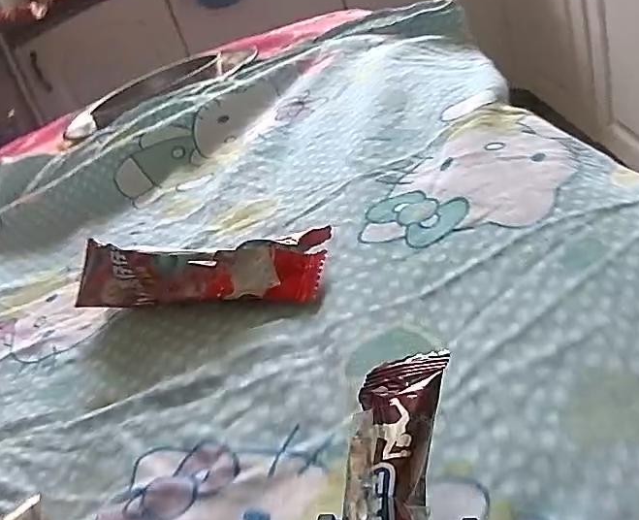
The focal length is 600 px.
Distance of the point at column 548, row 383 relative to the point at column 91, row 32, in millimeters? Looks like 1580 millimeters.
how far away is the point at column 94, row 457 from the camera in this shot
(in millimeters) Its depth is about 179 millimeters.
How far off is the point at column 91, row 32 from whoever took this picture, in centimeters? Roughly 142 centimeters from the viewpoint.
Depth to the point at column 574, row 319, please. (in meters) The camera is 0.16 meters from the point at column 574, row 319.
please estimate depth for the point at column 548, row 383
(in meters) That's 0.15 meters.
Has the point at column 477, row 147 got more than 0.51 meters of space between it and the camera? no
